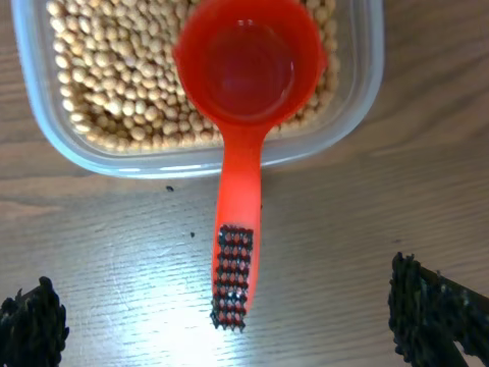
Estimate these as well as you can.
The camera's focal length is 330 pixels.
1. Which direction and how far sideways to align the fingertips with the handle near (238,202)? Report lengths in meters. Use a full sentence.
The left/right displacement of the handle near (238,202) relative to the tool tip is 0.011 m to the right.
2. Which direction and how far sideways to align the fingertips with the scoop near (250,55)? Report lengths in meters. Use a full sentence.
The left/right displacement of the scoop near (250,55) relative to the tool tip is 0.017 m to the right.
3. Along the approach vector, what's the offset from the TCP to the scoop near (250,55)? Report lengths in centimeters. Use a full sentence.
Projected onto the approach axis, the distance from the fingertips to the scoop near (250,55) comes to 9.6 cm.
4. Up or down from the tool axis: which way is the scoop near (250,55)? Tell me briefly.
The gripper should go up.
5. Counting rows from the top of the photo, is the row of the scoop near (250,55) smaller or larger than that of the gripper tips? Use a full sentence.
The row number is smaller for the scoop near (250,55).
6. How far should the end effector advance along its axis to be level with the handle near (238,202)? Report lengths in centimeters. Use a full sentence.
Moving straight along its axis, the tool tip reaches the level of the handle near (238,202) after 6.1 cm.
